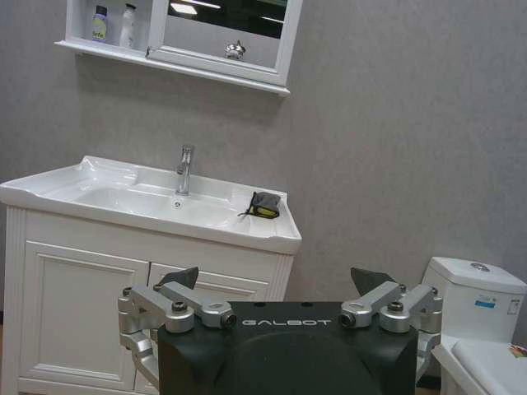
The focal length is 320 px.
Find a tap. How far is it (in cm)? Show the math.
Location: (184, 168)
Opposite edges: (180, 194), (187, 145)
Span in the image = √((187 − 180)² + (194 − 145)²) = 49 px
Physical span ≈ 19.1 cm
Depth = focal length × physical span ÷ span in the image = 320 × 19.1 ÷ 49 = 124.7 cm
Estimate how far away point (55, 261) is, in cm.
85.8
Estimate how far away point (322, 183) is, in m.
1.309
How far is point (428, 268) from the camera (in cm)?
138.5
